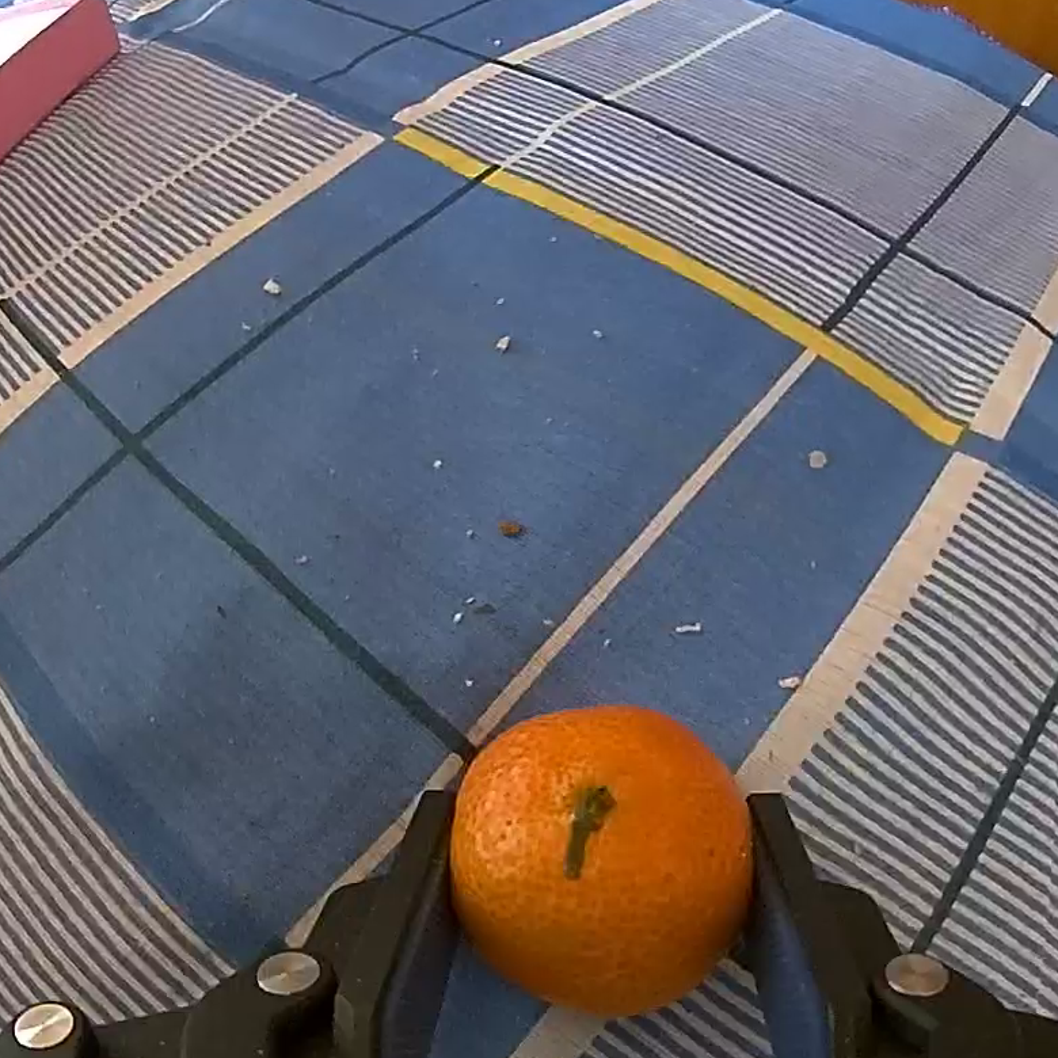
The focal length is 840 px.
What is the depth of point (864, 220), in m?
0.190
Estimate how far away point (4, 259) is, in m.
0.175
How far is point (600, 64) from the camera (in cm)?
22.0
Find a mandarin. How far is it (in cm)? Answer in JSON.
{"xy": [602, 856], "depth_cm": 9.2}
